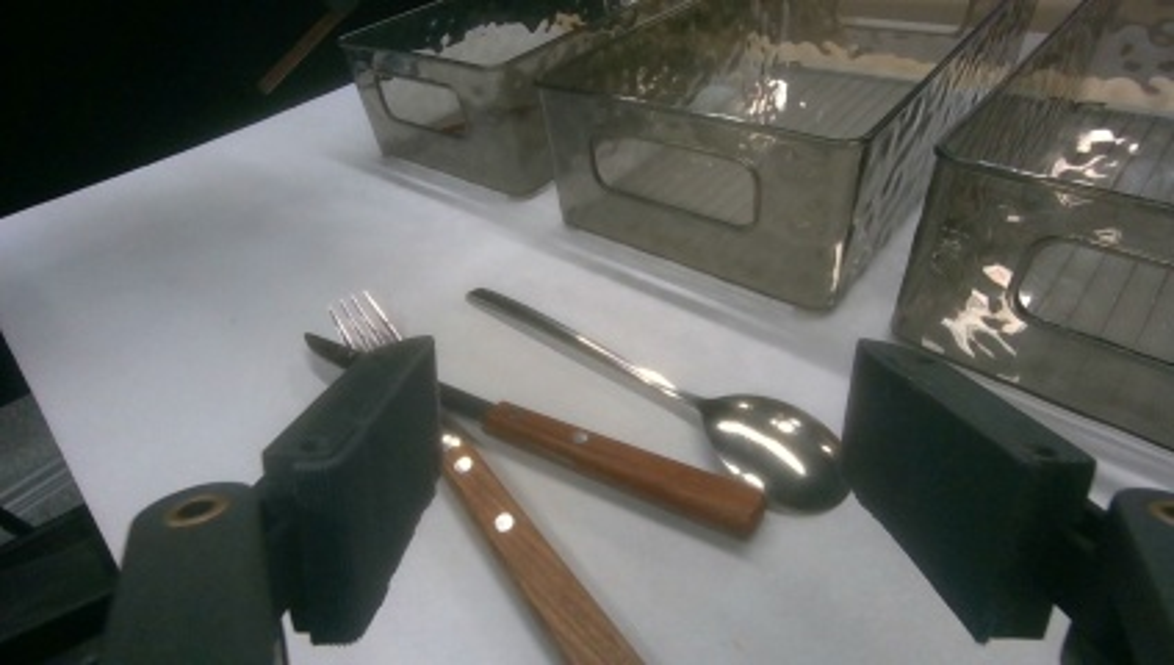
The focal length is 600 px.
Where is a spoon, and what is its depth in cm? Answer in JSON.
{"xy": [776, 447], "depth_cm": 20.3}
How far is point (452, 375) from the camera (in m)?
0.251
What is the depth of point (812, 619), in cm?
16.3
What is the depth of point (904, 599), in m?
0.163
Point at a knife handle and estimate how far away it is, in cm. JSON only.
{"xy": [715, 500], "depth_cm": 17.8}
